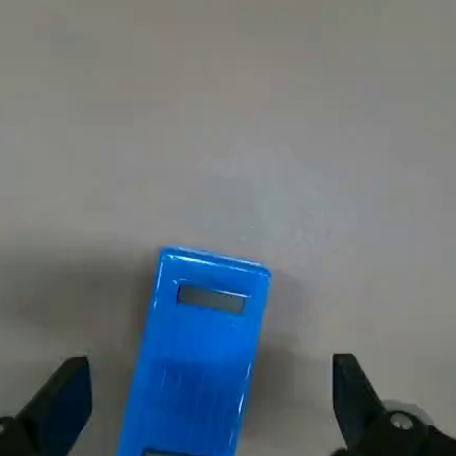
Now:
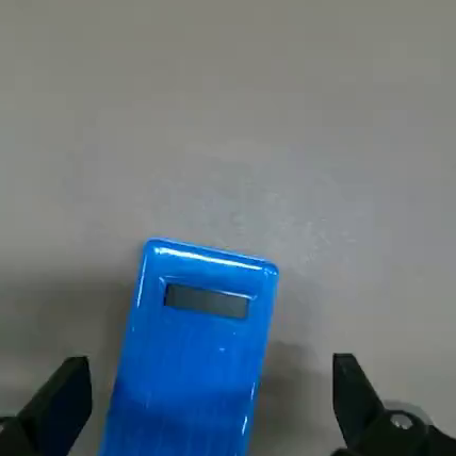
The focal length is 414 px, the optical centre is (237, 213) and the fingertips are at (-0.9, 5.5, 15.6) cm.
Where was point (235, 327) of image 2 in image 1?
[234, 320]
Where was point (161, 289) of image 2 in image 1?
[174, 289]
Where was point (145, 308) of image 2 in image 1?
[161, 305]
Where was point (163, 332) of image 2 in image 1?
[175, 325]
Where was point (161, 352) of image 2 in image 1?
[173, 341]
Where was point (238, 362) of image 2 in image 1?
[234, 350]
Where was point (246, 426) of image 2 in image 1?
[242, 404]
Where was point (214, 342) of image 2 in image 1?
[215, 333]
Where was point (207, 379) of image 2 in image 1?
[209, 364]
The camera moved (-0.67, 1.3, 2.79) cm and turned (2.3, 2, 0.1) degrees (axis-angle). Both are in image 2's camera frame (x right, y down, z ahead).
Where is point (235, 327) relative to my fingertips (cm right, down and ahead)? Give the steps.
Same point in image 1: (234, 320)
Lens distortion: small, but the parallax is too slight for a reliable depth
Depth by eye ≈ 15.0 cm
Right of the camera = (x − centre x) × depth ÷ focal length = (235 − 237) × 15.0 ÷ 414 = -0.1 cm
Down from the camera = (y − centre y) × depth ÷ focal length = (327 − 213) × 15.0 ÷ 414 = 4.1 cm
From the fingertips = (right, down, depth) − fingertips = (-0.1, 4.1, 15.0) − (-0.9, 5.5, 15.6) = (0.8, -1.4, -0.6) cm
Between the fingers? maybe
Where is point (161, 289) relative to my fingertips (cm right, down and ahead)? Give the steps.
Same point in image 1: (174, 289)
Lens distortion: small
Without the rotation = (174, 289) rotated by (-2.3, -2, -0.1) degrees = (159, 307)
Parallax in y = 307 − 289 = 18 px
Pixels from centre = 307 − 213 = 94 px
Depth = (focal length × move down − pixels from centre × move ahead) ÷ parallax = (414 × 1.3 − 94 × 2.79) ÷ 18 = (538.2 − 262.26) ÷ 18 = 275.94 ÷ 18 = 15.3 cm
Right of the camera = (x − centre x) × depth ÷ focal length = (161 − 237) × 15.3 ÷ 414 = -2.8 cm
Down from the camera = (y − centre y) × depth ÷ focal length = (289 − 213) × 15.3 ÷ 414 = 2.8 cm
From the fingertips = (right, down, depth) − fingertips = (-2.8, 2.8, 15.3) − (-0.9, 5.5, 15.6) = (-1.9, -2.7, -0.3) cm
Between the fingers? no
